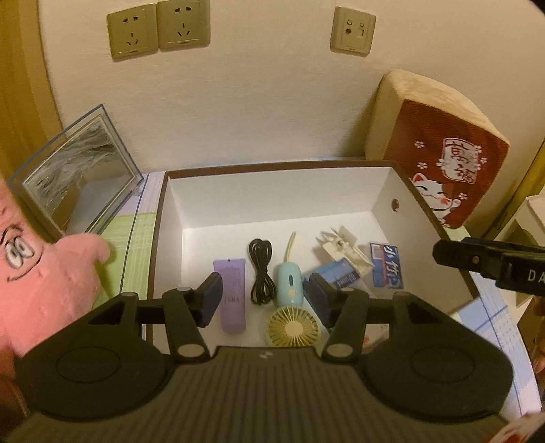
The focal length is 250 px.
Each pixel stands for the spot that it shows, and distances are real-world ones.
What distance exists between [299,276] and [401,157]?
25.1 centimetres

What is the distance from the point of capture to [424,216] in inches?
11.97

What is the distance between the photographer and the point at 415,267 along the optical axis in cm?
32.6

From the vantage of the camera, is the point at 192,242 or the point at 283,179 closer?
the point at 283,179

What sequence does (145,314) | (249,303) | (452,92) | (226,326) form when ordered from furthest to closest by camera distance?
1. (452,92)
2. (249,303)
3. (226,326)
4. (145,314)

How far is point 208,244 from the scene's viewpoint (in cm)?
37.7

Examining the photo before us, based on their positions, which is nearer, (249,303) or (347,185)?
(249,303)

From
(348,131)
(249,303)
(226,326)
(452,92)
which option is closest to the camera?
(226,326)

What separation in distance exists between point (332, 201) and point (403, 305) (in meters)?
0.332

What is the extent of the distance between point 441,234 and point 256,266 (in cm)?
25.4

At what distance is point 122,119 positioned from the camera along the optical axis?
0.392m

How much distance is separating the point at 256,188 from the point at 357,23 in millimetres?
357

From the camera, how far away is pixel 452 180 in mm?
358

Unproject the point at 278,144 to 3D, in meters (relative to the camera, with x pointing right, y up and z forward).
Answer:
(0.026, 0.148, 0.515)

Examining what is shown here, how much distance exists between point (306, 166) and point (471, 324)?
38.2 centimetres

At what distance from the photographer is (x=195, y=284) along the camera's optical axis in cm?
33.1

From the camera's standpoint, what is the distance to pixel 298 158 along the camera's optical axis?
55.0cm

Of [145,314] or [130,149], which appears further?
[130,149]

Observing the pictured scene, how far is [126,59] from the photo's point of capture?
0.316 m

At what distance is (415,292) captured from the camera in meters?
0.323

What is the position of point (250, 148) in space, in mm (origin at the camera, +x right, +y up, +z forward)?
(-32, 138, 507)

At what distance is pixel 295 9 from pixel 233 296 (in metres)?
0.457

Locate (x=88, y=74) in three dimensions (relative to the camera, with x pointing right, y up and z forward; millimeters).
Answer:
(-307, 246, 309)
